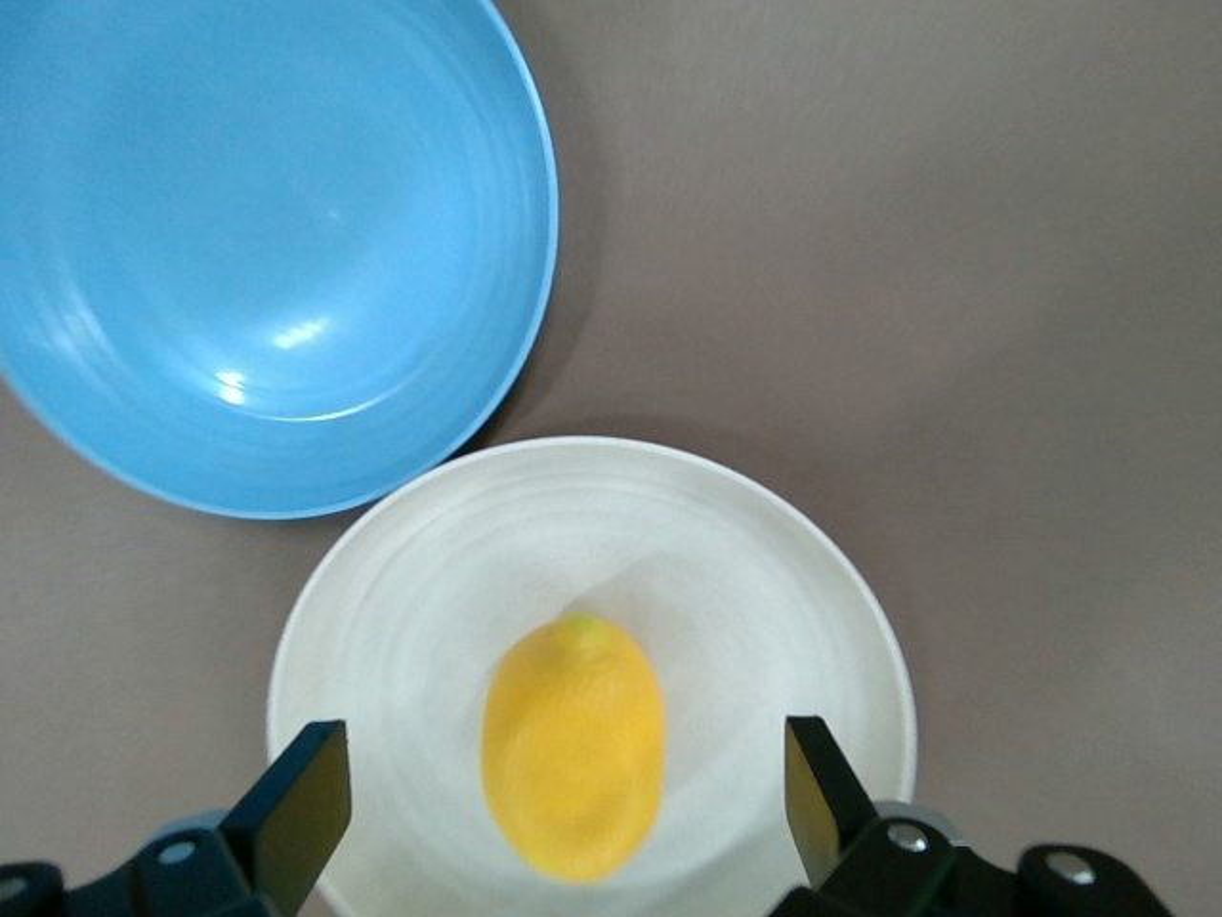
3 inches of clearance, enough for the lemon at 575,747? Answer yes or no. yes
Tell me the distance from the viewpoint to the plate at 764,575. About 26.2 centimeters.
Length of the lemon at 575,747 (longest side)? My estimate is 8.2 centimeters.
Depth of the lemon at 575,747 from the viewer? About 22.1 centimeters from the camera.
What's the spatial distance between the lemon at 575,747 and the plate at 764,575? 8.9 centimeters
